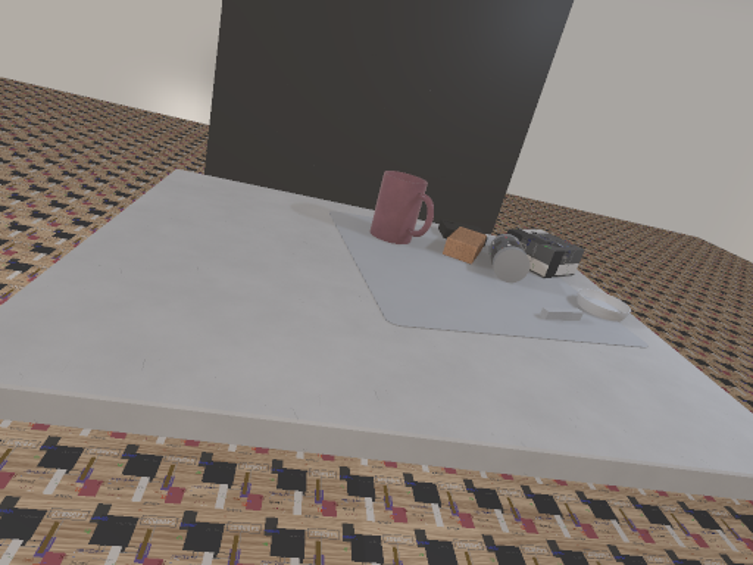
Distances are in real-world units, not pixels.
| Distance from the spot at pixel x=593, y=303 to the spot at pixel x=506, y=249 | 5.4 in |
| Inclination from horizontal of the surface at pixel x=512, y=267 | 90° |
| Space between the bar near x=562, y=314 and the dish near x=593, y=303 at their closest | 1.5 in |
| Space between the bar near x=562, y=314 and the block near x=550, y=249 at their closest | 5.1 in |
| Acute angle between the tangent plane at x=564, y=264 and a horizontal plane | 90° |
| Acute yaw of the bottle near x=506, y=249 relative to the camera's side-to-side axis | 83° |
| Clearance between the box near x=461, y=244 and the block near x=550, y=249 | 1.2 in |
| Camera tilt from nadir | 68° |
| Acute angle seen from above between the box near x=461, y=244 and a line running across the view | 69° |
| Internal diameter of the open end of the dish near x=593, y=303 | 2.8 in |
